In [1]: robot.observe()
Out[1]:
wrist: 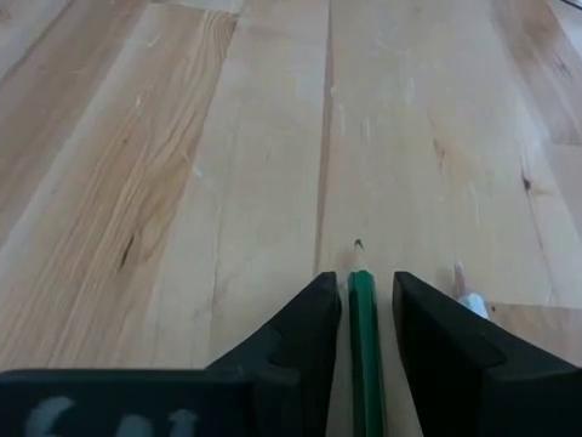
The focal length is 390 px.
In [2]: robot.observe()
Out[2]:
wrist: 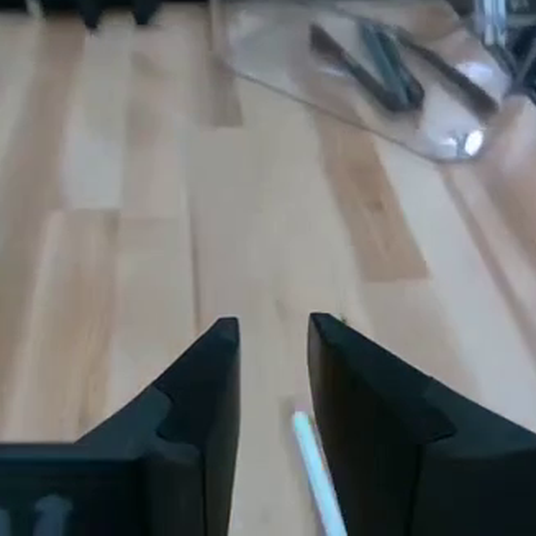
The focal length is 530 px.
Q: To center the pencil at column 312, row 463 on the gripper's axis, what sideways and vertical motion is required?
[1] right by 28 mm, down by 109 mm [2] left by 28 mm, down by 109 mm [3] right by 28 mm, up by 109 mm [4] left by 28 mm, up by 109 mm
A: [1]
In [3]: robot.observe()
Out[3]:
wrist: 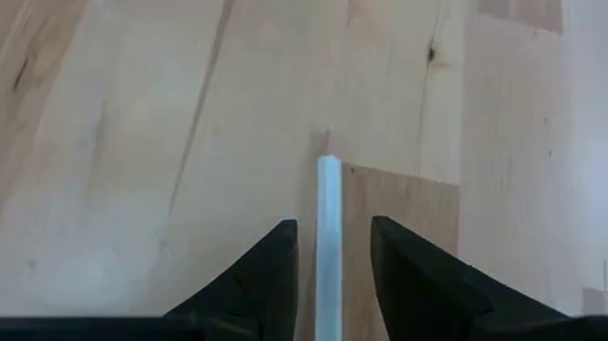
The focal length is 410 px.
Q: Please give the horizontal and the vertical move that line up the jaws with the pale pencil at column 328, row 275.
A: Left by 1 mm, down by 15 mm.
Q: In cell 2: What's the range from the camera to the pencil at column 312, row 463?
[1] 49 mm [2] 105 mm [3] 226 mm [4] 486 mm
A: [3]
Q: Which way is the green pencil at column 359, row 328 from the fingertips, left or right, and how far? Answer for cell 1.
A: Left by 4 mm.
